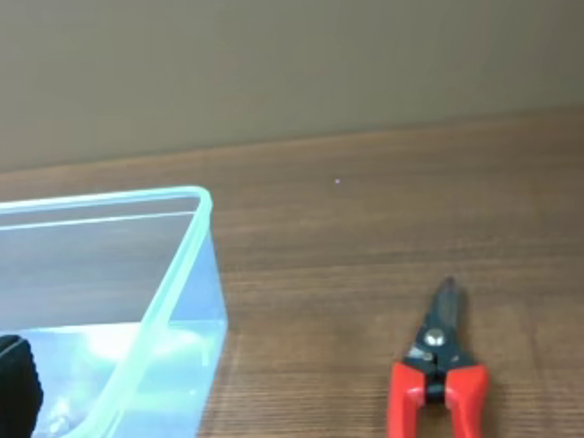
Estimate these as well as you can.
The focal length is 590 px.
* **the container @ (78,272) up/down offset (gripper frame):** 15.3cm down.
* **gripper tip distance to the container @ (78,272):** 32.3cm.
